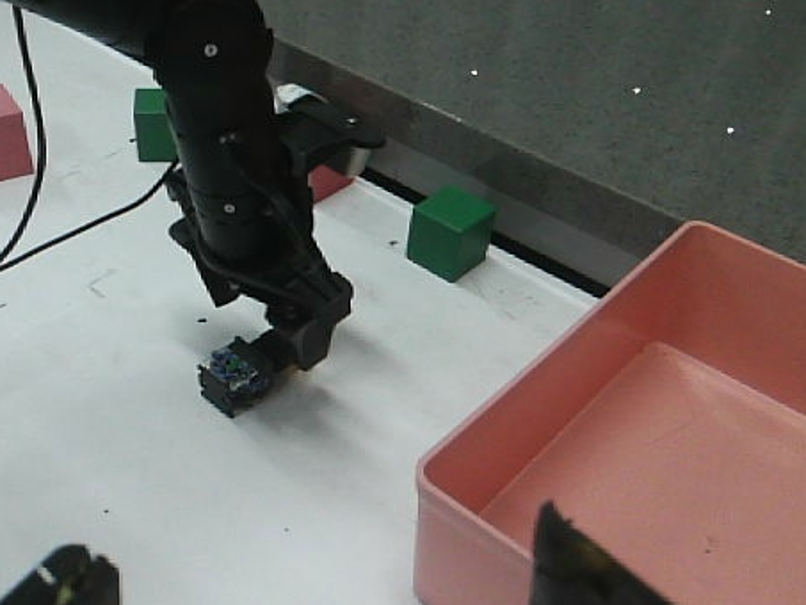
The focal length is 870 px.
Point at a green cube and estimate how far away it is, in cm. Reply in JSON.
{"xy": [452, 223], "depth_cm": 66.9}
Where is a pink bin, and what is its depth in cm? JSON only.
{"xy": [696, 422], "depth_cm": 58.6}
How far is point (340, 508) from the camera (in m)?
0.528
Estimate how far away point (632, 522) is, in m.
0.524
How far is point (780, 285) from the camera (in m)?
0.564
